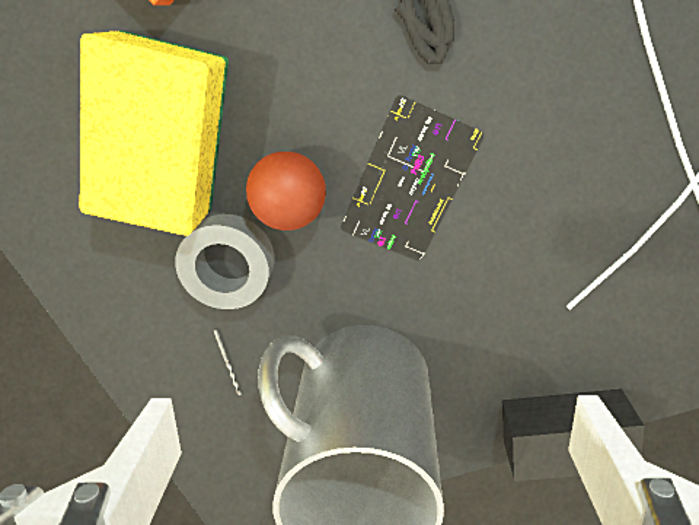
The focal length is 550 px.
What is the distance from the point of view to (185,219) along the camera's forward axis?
0.961 ft

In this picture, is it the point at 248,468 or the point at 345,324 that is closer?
the point at 345,324

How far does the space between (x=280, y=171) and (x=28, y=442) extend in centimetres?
126.4

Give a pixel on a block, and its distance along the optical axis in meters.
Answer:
(551, 428), 0.349 meters

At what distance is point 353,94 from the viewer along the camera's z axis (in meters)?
0.300

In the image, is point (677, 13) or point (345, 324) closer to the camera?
point (677, 13)

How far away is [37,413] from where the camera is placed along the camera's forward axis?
4.004 ft

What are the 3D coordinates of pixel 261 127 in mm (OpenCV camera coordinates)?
(-49, -75, 311)

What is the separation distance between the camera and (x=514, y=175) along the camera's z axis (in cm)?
31.3

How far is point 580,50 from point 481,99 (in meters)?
0.056

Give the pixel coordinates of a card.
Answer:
[411,178]

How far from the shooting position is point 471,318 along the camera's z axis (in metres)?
0.354

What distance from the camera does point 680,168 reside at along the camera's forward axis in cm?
30.5

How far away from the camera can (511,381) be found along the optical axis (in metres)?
0.373

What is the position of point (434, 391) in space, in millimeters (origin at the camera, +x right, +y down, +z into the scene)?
(59, 90, 380)

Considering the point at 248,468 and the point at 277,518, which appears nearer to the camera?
the point at 277,518

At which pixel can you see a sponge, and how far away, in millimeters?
(149,130), 274 millimeters

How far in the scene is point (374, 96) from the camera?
0.983ft

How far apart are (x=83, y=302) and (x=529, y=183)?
29.0 centimetres

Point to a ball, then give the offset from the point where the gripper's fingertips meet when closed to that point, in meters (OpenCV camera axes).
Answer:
[286,190], offset (-0.039, -0.081, 0.133)

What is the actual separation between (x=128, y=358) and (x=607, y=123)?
33.6 centimetres

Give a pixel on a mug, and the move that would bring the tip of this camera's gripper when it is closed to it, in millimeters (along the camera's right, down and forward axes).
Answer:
[356,413], offset (-4, 33, 134)
